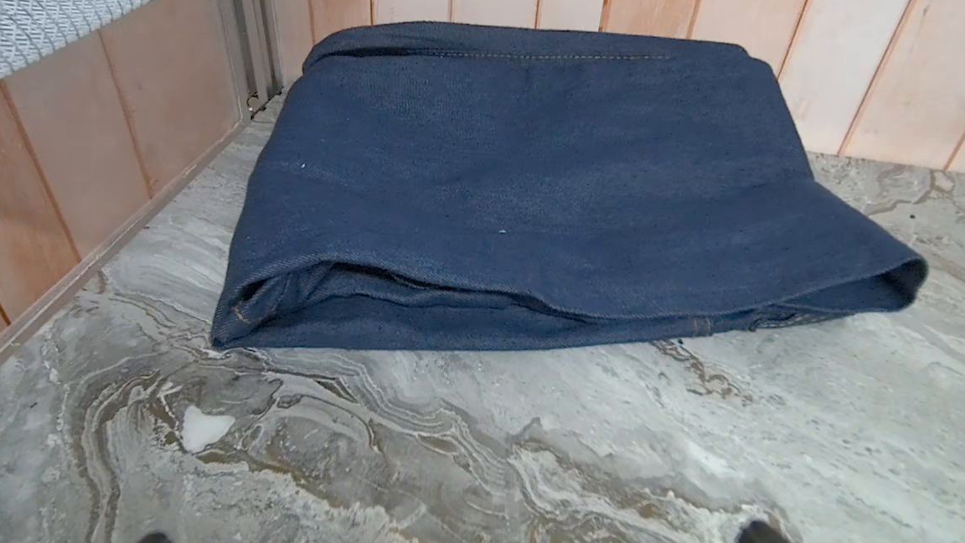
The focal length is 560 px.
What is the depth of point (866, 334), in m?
0.273
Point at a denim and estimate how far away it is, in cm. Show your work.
Position in the image: (507, 186)
Opposite edges: (248, 186), (821, 186)
Span in the image = 821 - 248 = 573 px
Physical span ≈ 30.0 cm
Depth = focal length * physical span / span in the image = 560 * 30.0 / 573 = 29.3 cm
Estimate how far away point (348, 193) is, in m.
0.274
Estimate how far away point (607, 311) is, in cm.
25.2
